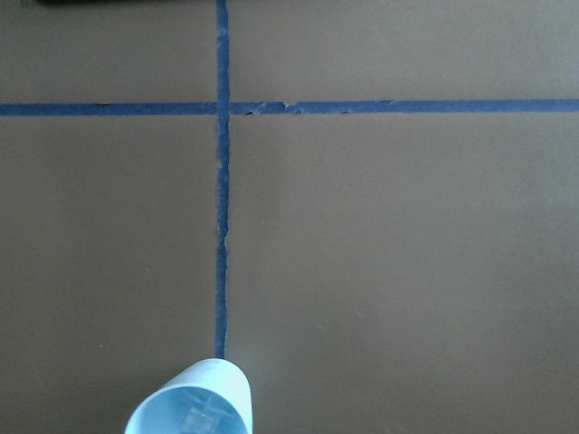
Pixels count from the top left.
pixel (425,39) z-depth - 33.5 cm
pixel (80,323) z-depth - 33.1 cm
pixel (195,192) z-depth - 33.3 cm
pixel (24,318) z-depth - 33.2 cm
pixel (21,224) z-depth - 33.3 cm
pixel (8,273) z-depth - 33.2 cm
